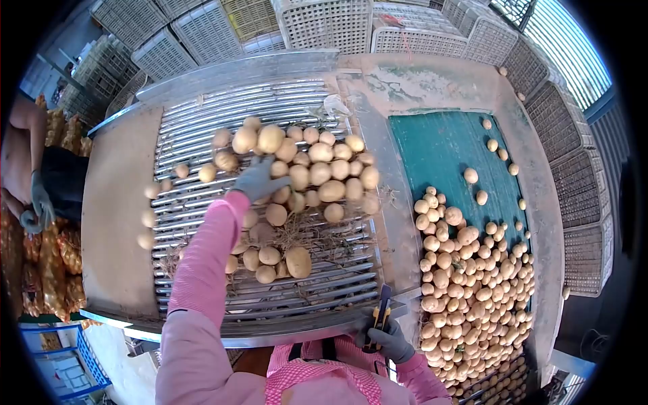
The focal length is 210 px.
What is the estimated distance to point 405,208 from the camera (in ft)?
2.20

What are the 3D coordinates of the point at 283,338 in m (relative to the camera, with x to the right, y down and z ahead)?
(-0.073, 0.290, 0.392)

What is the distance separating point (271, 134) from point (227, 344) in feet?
1.59

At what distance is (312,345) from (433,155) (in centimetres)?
79.5

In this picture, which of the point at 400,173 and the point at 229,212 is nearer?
the point at 229,212

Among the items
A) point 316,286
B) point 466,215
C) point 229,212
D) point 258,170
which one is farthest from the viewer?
point 466,215

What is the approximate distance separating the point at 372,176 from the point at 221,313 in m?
0.46

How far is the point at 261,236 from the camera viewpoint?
480mm

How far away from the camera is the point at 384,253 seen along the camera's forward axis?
1.801 ft

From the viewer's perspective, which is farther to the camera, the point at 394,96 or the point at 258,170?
the point at 394,96

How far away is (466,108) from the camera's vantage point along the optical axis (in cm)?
71.6

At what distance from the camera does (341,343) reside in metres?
0.47

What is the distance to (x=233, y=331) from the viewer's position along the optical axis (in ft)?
1.36

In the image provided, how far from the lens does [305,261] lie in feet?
1.51

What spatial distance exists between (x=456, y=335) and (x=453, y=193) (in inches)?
22.06

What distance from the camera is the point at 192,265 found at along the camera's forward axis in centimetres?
26.4

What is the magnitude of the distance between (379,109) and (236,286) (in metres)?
0.80

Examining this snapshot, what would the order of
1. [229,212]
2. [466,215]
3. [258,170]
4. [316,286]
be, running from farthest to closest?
1. [466,215]
2. [316,286]
3. [258,170]
4. [229,212]

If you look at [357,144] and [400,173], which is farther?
[400,173]

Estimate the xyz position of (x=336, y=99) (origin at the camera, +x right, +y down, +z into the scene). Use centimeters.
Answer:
(6.5, -34.6, 60.7)

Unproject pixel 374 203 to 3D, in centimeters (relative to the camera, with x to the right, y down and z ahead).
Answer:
(14.5, -0.9, 51.6)

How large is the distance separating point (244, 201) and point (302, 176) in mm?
172

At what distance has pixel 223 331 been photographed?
0.41m
